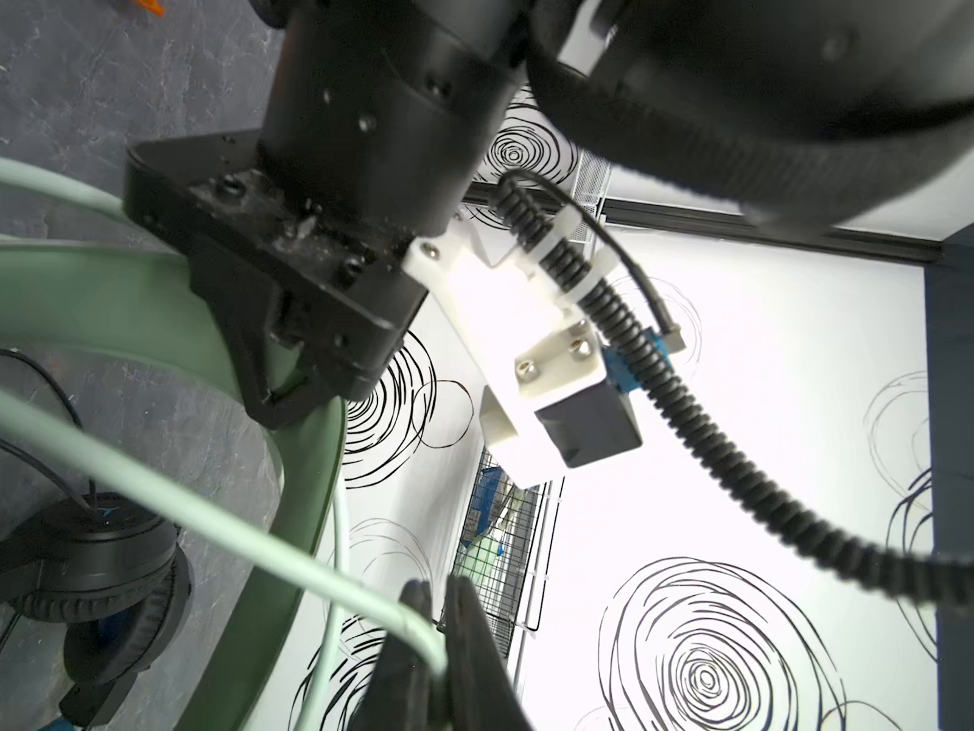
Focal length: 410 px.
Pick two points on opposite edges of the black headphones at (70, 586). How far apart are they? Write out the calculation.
Physical span ≈ 14.3 cm
Edge pixels: (6, 539), (161, 652)
Apparent span = sqrt((161 - 6)^2 + (652 - 539)^2) = 192 px
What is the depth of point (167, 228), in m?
0.086
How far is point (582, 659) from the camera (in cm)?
60.6
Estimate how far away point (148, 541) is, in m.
0.306
